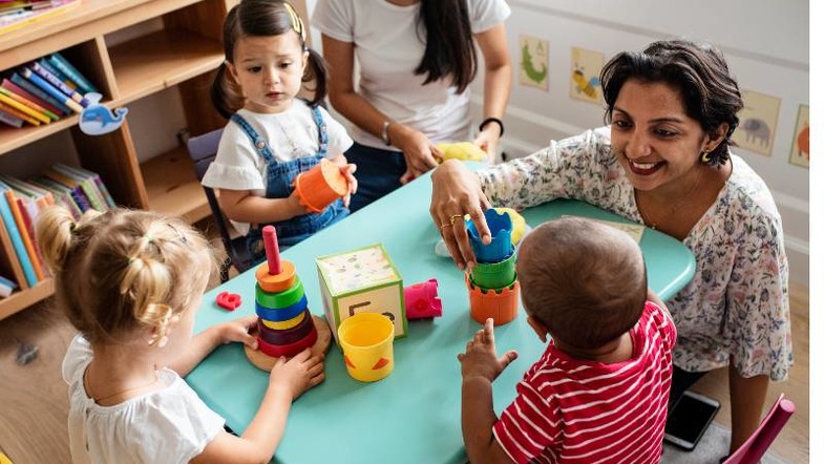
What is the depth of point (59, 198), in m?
2.61
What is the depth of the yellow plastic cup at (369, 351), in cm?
128.6
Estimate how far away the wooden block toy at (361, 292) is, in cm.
133.8
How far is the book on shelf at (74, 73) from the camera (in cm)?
244.7
